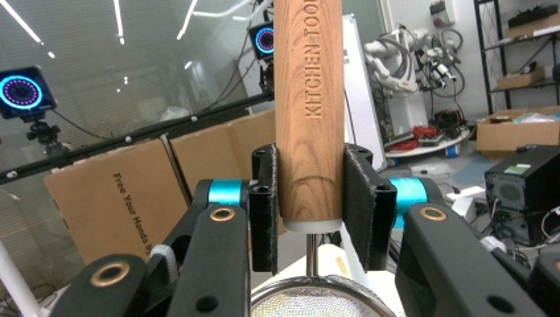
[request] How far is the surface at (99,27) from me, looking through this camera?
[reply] Maybe 217.5cm.
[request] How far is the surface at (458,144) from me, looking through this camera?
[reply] Maybe 261.3cm.
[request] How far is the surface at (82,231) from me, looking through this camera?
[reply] Maybe 162.5cm.
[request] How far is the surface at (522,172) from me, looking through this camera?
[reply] Maybe 125.9cm.
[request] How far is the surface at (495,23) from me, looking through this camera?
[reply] Maybe 248.3cm.
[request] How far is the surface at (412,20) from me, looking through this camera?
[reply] Maybe 290.1cm.
